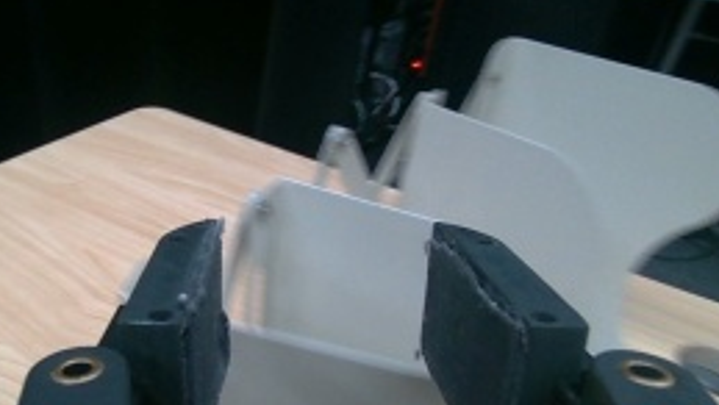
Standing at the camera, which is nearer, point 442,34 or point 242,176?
point 242,176

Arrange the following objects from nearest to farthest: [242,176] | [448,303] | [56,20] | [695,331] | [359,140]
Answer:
[448,303] < [695,331] < [242,176] < [56,20] < [359,140]

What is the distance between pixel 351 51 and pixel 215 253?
1.464 metres

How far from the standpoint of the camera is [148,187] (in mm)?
488

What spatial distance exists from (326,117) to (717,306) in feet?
3.917

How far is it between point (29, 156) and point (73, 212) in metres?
0.107

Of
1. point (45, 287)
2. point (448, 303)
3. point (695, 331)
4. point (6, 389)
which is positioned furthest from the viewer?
point (695, 331)

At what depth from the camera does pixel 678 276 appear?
5.785 feet

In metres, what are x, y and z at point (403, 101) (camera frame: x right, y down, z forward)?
(0.129, -0.311, 1.945)

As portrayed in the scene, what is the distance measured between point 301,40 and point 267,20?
100mm

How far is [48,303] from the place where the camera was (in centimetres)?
35.0

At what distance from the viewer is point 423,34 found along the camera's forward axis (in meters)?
1.951

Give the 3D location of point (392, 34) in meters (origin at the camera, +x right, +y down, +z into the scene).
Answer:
(0.090, -0.496, 1.871)

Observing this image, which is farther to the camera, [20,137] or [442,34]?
[442,34]

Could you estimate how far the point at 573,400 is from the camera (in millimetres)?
74

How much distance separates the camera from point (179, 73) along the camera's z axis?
1.445 metres

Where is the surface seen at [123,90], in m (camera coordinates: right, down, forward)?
(-0.590, -0.282, 1.467)

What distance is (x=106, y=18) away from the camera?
138.0cm

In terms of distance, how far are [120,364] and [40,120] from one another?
1.540 meters

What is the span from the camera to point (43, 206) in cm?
43.9

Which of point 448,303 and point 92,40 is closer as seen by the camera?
point 448,303

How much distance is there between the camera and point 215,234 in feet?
0.321

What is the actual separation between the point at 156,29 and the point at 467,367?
1461 mm
